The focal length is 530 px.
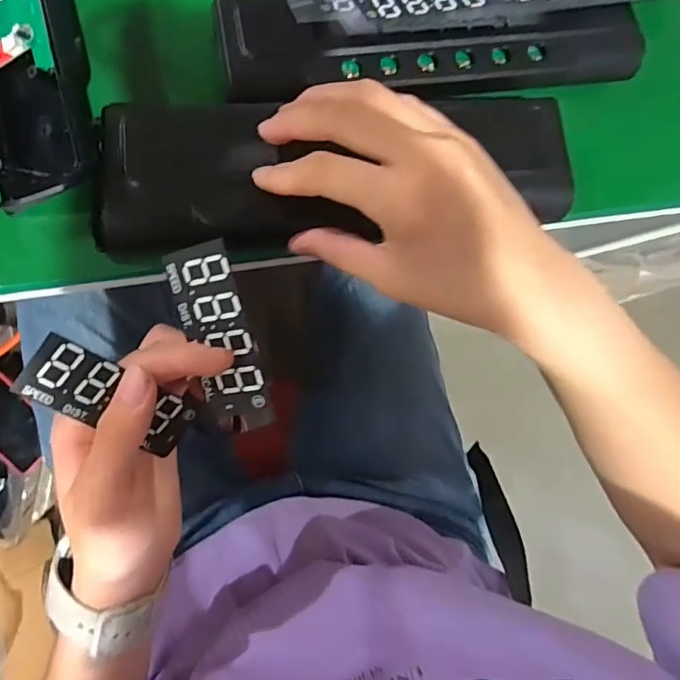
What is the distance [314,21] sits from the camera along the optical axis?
0.262 meters

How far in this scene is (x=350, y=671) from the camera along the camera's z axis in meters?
0.282

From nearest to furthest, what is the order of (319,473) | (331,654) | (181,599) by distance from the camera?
(331,654) → (181,599) → (319,473)

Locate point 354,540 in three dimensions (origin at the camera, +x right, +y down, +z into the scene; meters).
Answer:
(0.001, 0.136, 0.410)

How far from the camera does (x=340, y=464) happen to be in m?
0.521

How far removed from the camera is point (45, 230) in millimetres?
249

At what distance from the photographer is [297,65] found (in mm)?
264

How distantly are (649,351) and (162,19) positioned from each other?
313 mm

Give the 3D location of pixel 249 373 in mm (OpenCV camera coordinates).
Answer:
(-43, 13, 231)

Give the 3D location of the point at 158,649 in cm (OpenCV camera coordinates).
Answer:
(-13.3, 20.9, 38.4)

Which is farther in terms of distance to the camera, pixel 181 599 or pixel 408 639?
pixel 181 599

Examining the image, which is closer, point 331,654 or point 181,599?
point 331,654

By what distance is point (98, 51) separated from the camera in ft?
0.845

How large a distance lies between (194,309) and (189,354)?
0.021 m

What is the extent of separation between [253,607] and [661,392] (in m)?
0.246

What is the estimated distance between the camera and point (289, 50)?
262 mm

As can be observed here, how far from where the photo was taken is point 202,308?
226 millimetres

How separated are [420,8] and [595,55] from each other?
11.2 cm

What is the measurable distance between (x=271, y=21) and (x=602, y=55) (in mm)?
196

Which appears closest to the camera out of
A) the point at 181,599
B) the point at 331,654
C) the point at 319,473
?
the point at 331,654

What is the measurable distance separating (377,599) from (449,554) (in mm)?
135

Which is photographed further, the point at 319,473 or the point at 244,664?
the point at 319,473

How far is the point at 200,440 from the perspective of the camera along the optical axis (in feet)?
1.538
